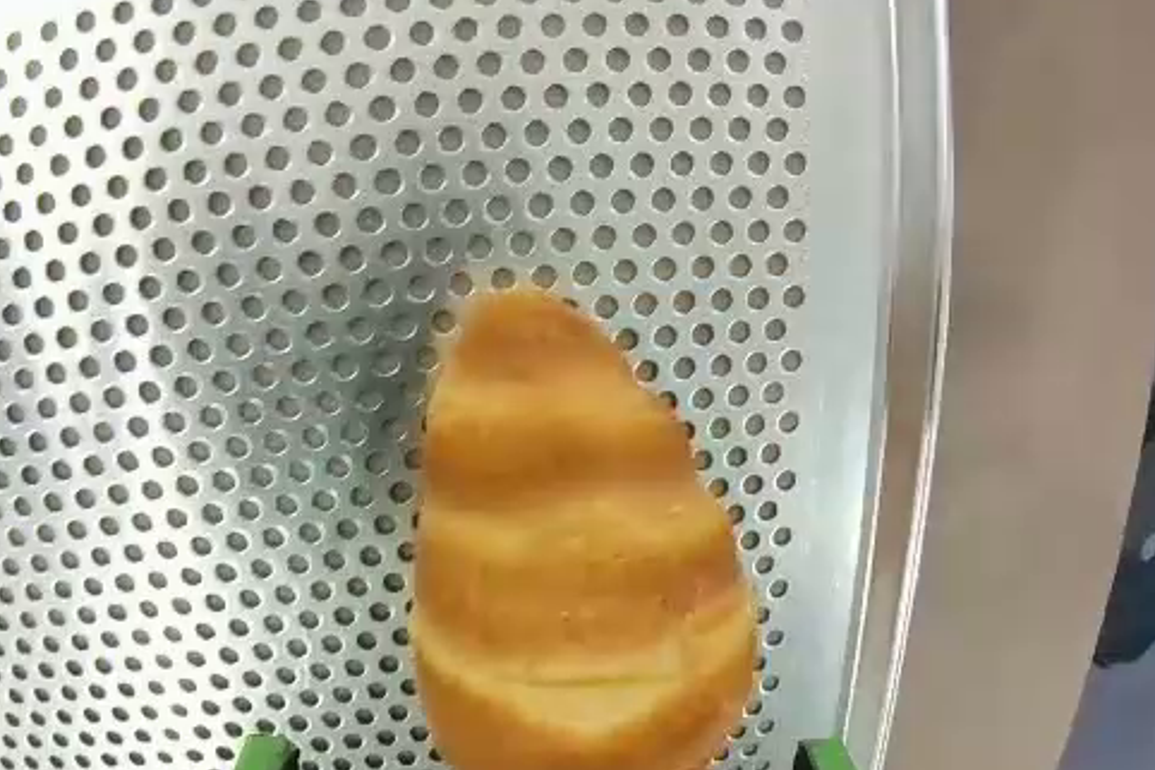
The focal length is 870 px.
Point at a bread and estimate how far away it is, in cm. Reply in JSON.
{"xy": [581, 591], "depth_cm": 14.4}
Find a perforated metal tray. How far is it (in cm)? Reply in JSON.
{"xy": [144, 197], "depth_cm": 14.7}
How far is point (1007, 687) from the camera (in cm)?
22.9
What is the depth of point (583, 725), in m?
0.148
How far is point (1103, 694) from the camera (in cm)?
145.1
